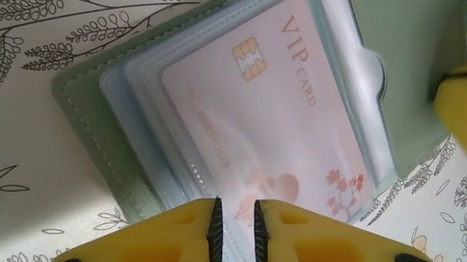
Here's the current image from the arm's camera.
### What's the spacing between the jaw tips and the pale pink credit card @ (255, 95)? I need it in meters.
0.038

